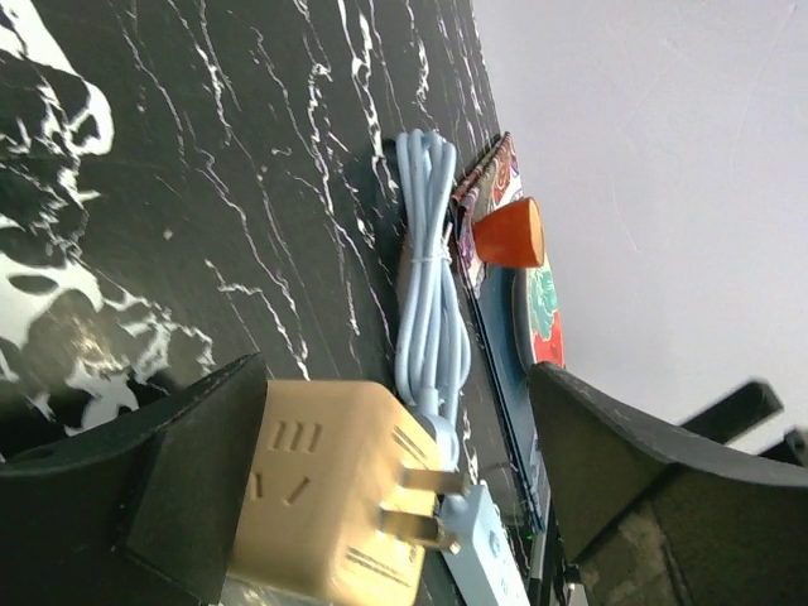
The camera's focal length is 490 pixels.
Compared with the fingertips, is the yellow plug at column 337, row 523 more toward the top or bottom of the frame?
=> bottom
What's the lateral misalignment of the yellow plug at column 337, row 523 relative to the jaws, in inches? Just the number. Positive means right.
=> -0.6
